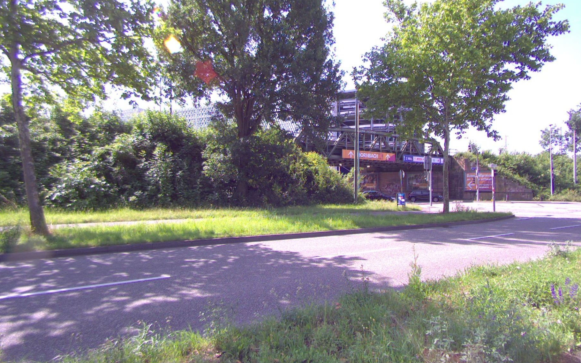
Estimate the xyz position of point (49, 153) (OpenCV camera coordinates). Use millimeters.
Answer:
(-14969, -1647, 19786)

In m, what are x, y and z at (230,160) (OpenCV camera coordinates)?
(-4.01, -1.36, 21.12)

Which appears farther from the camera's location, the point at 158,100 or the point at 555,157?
the point at 555,157

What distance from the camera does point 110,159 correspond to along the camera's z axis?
816 inches

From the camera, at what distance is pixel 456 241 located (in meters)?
9.07

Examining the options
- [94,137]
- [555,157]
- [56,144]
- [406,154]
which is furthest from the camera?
[555,157]

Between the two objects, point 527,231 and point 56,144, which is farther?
point 56,144

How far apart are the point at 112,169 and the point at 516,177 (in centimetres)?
5008

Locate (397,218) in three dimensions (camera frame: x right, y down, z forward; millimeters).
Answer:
(4741, 1601, 13847)

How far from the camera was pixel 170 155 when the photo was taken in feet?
72.6

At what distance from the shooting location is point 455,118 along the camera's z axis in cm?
2053

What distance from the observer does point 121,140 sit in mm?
21359

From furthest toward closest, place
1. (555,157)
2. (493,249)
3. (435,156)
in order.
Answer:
(555,157), (435,156), (493,249)

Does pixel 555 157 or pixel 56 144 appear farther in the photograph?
pixel 555 157

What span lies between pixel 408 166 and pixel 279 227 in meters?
46.0

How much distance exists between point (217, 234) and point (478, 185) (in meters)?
47.4

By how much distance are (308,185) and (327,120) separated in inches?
250

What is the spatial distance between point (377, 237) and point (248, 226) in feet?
13.8

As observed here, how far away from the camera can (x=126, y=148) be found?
68.7 feet

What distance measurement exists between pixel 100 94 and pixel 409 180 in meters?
46.5

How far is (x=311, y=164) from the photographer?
27.3 metres

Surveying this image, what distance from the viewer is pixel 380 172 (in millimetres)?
52527

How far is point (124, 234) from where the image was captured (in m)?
8.63
